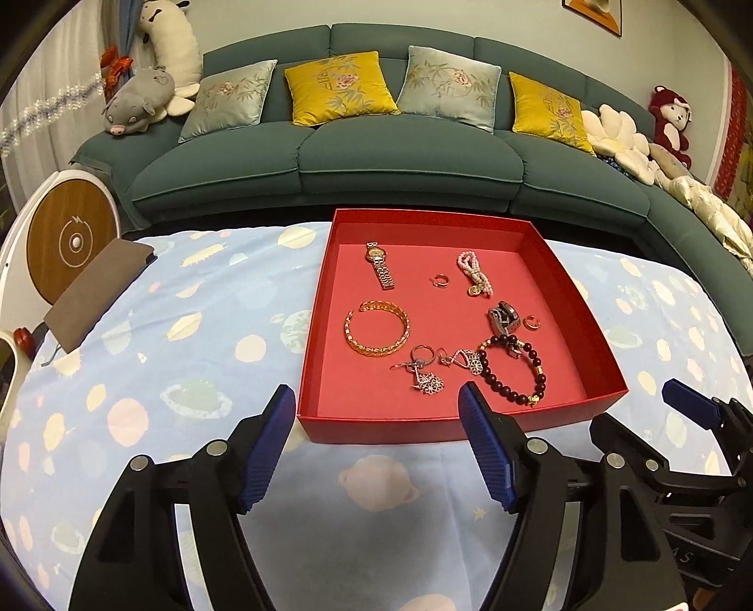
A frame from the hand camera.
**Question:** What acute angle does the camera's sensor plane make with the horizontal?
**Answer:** 43 degrees

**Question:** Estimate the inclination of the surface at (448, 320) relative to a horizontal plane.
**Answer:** 1 degree

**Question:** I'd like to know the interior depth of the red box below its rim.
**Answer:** 4.7 cm

